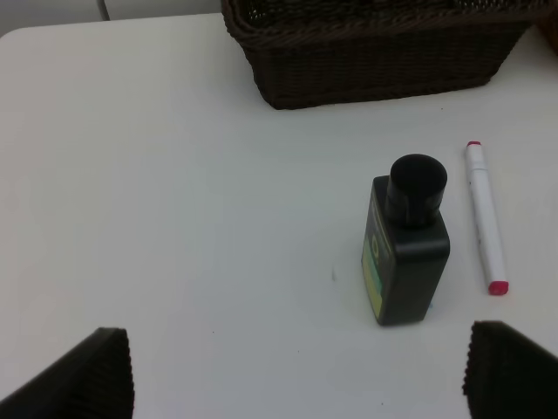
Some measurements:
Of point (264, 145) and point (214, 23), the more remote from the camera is point (214, 23).
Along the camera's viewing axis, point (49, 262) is 46.0 cm out.
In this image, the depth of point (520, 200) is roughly 47.1 cm.
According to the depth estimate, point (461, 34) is 48.4 cm from the camera.
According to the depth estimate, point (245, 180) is 50.2 cm from the camera.
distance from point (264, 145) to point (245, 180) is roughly 4.7 cm
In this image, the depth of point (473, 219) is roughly 46.3 cm.
